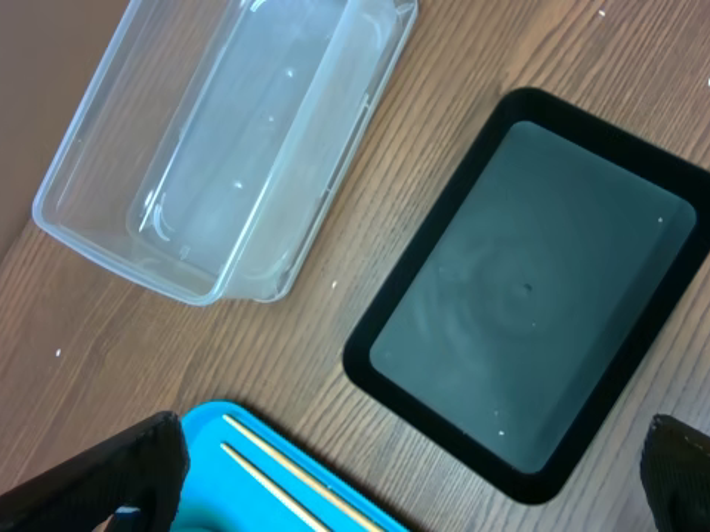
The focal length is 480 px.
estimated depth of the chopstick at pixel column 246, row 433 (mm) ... 414
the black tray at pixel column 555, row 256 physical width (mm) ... 200
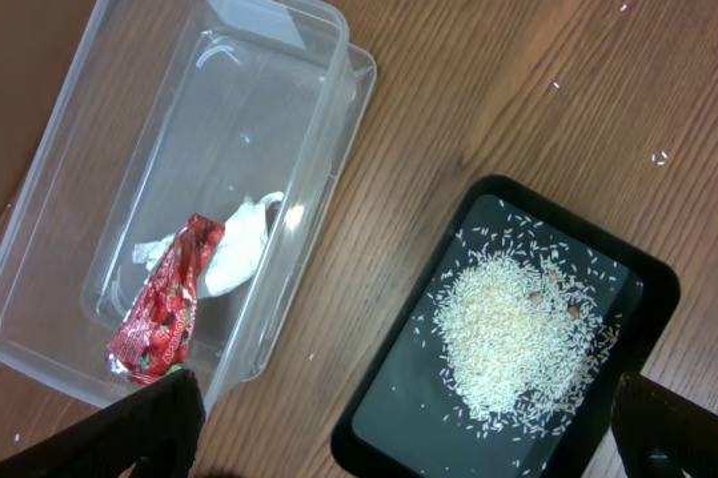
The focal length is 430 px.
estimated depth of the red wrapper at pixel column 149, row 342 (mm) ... 326
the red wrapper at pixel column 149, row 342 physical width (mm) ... 44
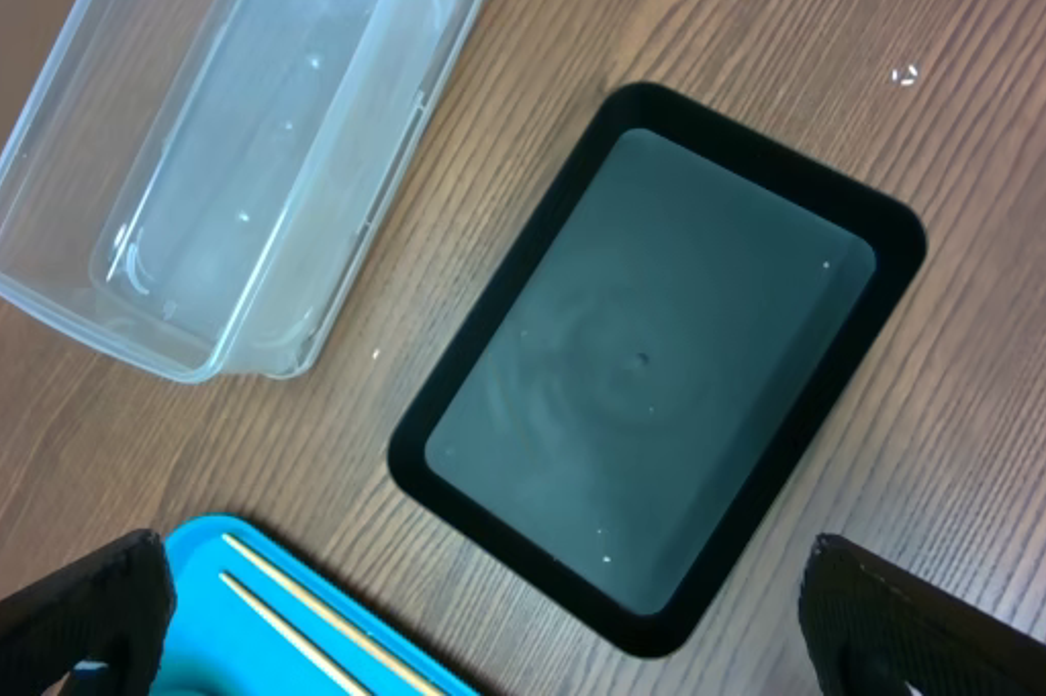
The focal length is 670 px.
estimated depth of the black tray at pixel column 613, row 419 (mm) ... 386
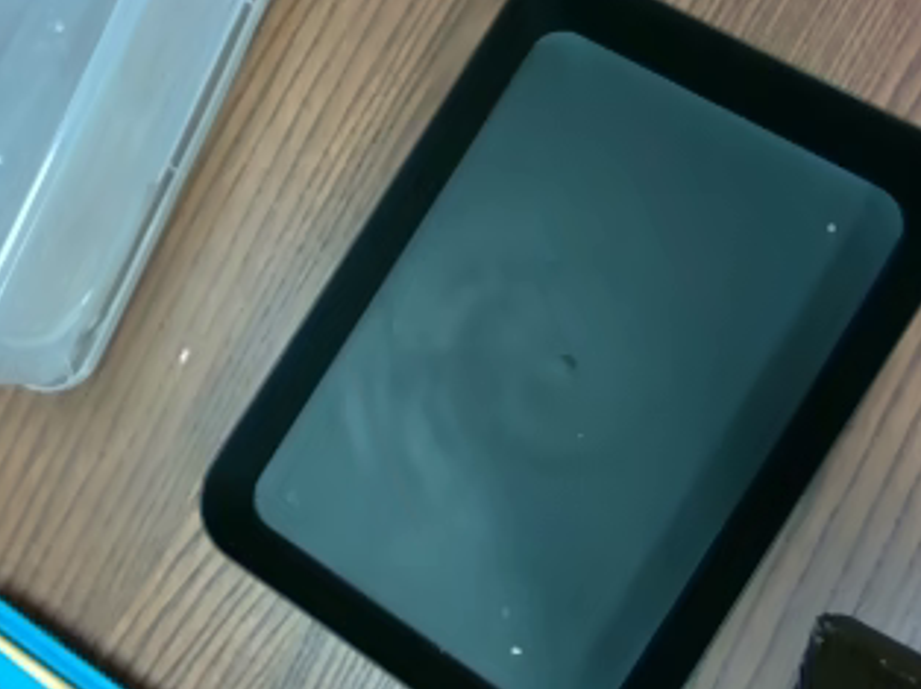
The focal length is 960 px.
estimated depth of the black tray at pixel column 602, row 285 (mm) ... 388
